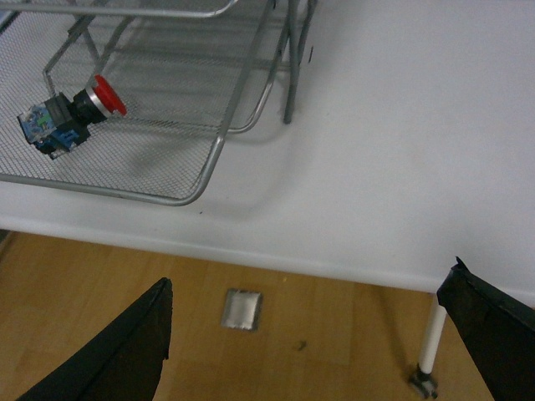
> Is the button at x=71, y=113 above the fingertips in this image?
yes
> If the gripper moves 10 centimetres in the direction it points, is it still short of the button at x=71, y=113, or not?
yes
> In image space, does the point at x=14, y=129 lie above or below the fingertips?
above
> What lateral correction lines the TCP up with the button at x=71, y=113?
17.5 centimetres to the left
